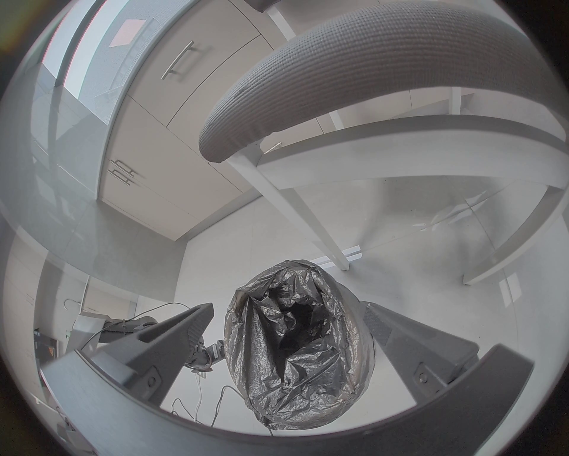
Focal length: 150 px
Find the distance between the point at (236, 145) and the camera. No need to be exact.
Answer:
~9 centimeters.
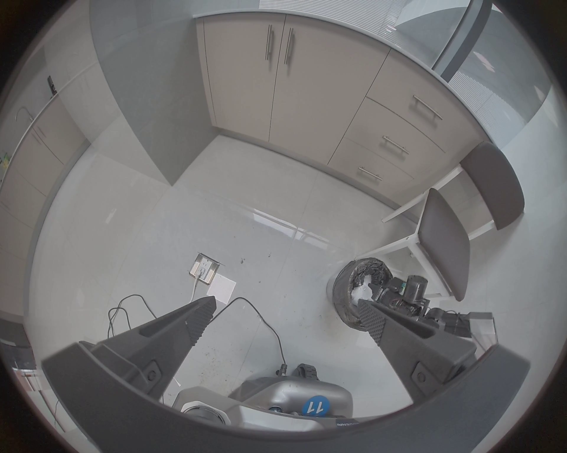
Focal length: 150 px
Find the distance between the point at (200, 144) and the camera. No need to be exact.
Answer:
~84 centimeters.
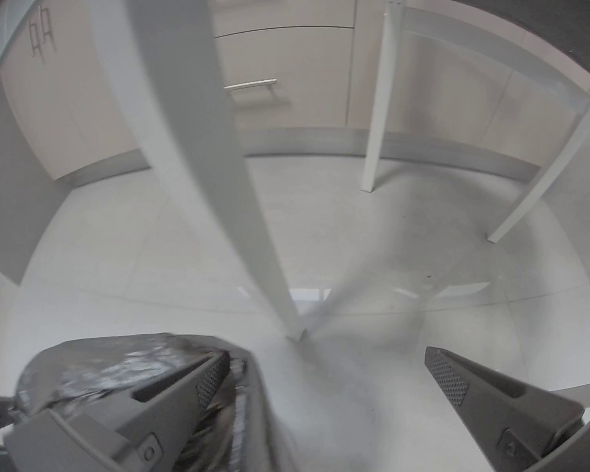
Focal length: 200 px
Find the distance between the point at (510, 281) and the camera. No need to be exact.
Answer:
~28 centimeters.
